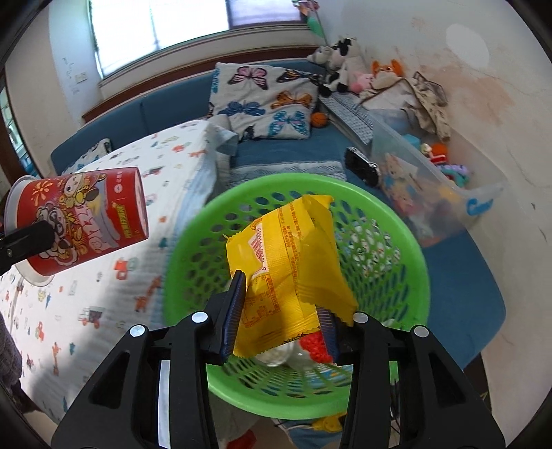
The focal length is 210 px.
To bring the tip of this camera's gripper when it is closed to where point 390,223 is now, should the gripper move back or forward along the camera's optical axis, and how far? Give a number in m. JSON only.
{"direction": "forward", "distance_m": 0.091}

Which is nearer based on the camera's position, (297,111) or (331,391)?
(331,391)

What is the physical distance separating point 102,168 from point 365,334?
647 millimetres

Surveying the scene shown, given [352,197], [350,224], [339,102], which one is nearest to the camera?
[352,197]

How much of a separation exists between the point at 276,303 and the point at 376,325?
53 mm

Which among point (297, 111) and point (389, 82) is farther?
point (297, 111)

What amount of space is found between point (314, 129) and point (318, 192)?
0.89 metres

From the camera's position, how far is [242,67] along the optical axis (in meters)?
0.90

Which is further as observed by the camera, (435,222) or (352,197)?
(435,222)

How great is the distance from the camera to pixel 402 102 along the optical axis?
23.55 inches

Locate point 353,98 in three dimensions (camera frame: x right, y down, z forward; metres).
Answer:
(0.355, -0.587, 0.837)

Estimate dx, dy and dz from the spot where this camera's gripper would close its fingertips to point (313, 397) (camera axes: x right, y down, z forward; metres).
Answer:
(0.028, 0.108, 0.002)

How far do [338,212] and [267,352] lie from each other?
214 mm

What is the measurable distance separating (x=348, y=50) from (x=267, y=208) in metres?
1.04

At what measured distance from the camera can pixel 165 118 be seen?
1.05m

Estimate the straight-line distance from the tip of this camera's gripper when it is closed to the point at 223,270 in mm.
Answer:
178

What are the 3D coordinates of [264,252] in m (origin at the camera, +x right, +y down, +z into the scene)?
(-0.007, 0.016, 0.113)

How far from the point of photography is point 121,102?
1.11 meters

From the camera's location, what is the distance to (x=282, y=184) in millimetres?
271

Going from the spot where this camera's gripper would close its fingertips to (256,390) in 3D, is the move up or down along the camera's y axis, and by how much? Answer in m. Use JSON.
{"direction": "down", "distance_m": 0.106}

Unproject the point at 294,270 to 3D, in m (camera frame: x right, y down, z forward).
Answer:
(0.008, 0.024, 0.105)

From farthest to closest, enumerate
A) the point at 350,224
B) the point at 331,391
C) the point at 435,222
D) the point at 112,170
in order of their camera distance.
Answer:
the point at 435,222 > the point at 350,224 > the point at 331,391 > the point at 112,170

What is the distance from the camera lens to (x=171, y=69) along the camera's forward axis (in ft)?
3.93

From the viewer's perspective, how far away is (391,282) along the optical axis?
221 mm

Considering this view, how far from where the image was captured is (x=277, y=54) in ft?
3.76

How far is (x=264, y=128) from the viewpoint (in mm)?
959

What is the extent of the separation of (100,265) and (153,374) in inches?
10.23
